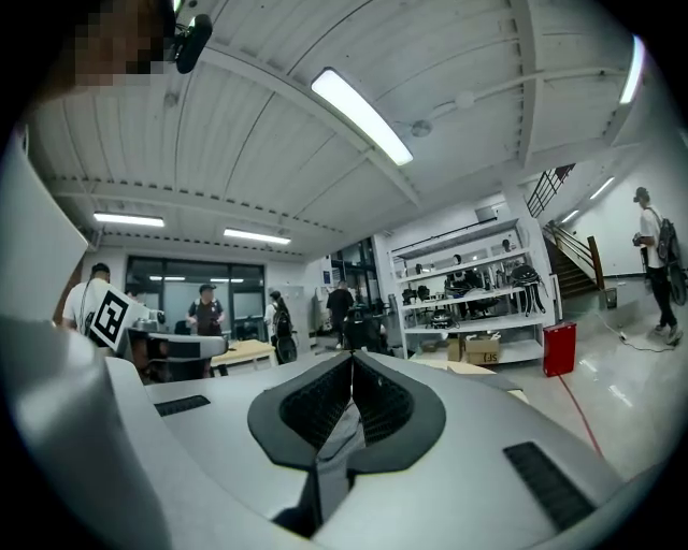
the surface at (237,347) depth estimate: 181 cm
the surface at (335,243) depth estimate: 409 cm
the surface at (372,331) depth estimate: 197 cm
